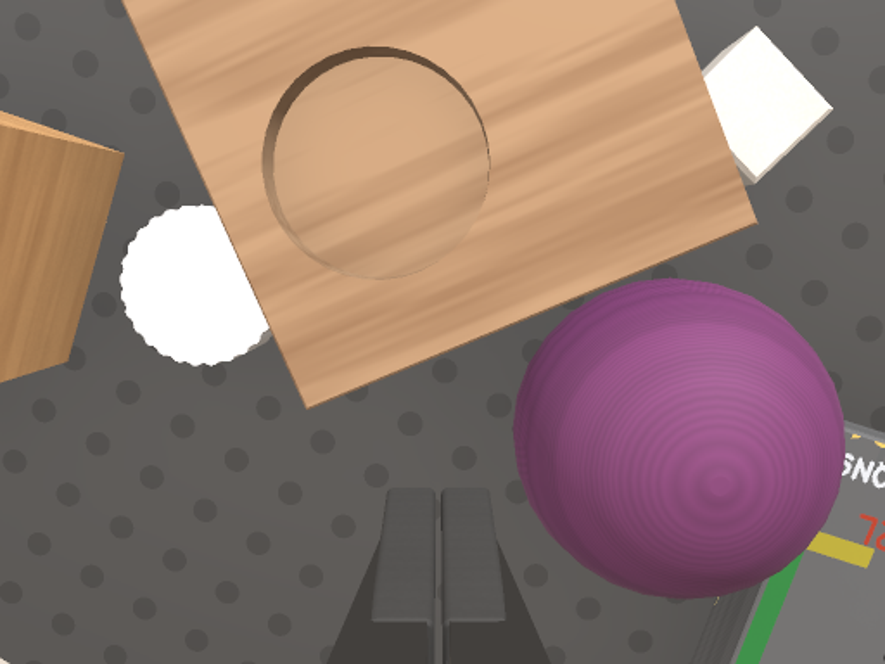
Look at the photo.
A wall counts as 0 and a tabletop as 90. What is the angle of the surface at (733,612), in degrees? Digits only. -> 0
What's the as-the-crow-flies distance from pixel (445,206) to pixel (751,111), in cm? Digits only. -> 7.2
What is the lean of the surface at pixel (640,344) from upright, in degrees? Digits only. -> 40
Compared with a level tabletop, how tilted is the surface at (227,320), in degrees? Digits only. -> 0
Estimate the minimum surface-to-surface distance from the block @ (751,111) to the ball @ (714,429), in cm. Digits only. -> 2.4
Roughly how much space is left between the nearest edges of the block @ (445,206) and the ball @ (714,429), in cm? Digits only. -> 0.4
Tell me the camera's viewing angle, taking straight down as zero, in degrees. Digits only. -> 8
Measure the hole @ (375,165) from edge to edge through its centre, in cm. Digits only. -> 4.1
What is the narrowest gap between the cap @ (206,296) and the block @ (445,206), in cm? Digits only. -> 0.3
